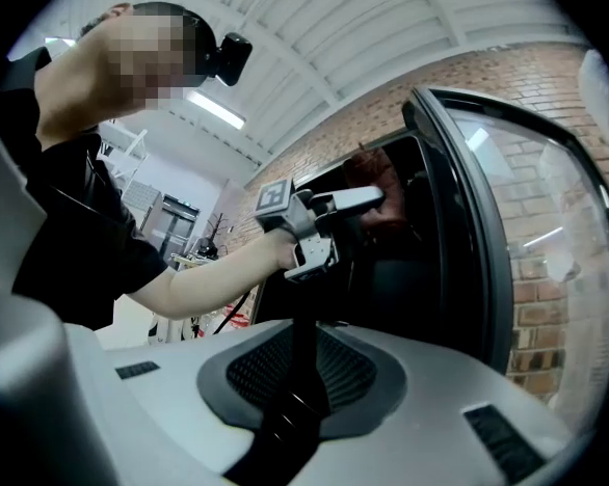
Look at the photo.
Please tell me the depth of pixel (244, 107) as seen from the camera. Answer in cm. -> Close to 169.1 centimetres.
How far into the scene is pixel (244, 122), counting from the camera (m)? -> Depth: 1.577 metres.
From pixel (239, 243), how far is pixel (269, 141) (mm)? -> Estimated: 1706 millimetres.
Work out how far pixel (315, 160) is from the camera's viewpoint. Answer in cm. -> About 116.4 centimetres.
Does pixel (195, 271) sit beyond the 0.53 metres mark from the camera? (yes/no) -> no
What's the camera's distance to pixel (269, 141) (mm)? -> Looks like 2226 millimetres.
